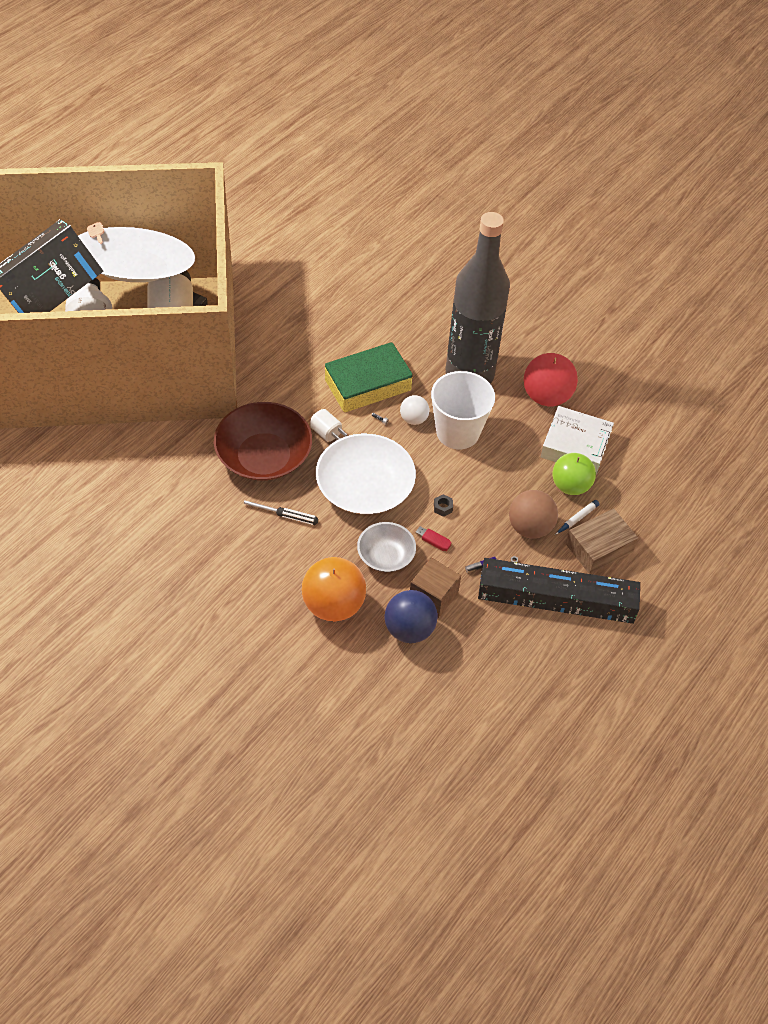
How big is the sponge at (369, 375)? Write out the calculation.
Actual size: about 12.0 cm
Edges: (330, 389), (406, 364)
Size in pixels = sqrt((406 - 330)^2 + (389 - 364)^2) = 80 px
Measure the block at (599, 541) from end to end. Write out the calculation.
Actual size: about 8.3 cm
Edges: (574, 554), (628, 527)
Size in pixels = sqrt((628 - 574)^2 + (554 - 527)^2) = 60 px
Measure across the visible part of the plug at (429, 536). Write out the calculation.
Actual size: about 5.2 cm
Edges: (417, 529), (449, 547)
Size in pixels = sqrt((449 - 417)^2 + (547 - 529)^2) = 37 px
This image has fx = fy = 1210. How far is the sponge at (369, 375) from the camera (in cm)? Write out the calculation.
Distance = focal length * actual size / size in pixels = 1210 * 12.0 / 80 = 181.5 cm
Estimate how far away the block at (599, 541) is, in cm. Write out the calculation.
Distance = focal length * actual size / size in pixels = 1210 * 8.3 / 60 = 167.4 cm
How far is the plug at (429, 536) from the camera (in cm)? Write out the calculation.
Distance = focal length * actual size / size in pixels = 1210 * 5.2 / 37 = 170.1 cm
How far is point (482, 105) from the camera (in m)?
2.219
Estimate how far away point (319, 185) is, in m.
2.077
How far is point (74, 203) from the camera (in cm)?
179.0
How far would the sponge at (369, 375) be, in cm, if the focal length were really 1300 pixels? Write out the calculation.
Distance = focal length * actual size / size in pixels = 1300 * 12.0 / 80 = 195.0 cm
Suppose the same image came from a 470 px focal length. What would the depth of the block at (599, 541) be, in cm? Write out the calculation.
Distance = focal length * actual size / size in pixels = 470 * 8.3 / 60 = 65.0 cm
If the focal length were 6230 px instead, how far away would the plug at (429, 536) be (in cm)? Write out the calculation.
Distance = focal length * actual size / size in pixels = 6230 * 5.2 / 37 = 875.6 cm
